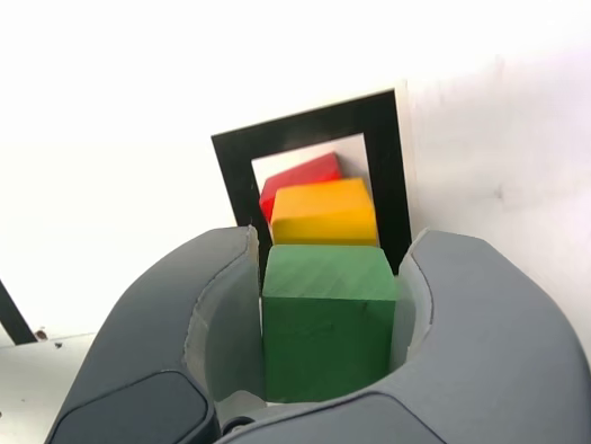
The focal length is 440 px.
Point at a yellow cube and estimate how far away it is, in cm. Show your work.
Location: (324, 213)
Edge pixels: (274, 211), (374, 211)
Span in pixels = 374 - 274 = 100 px
True span ≈ 3.9 cm
Distance = focal length × true span / span in pixels = 440 × 3.9 / 100 = 17.2 cm
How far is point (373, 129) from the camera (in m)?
0.228
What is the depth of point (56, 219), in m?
0.271
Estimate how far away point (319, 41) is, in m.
0.211
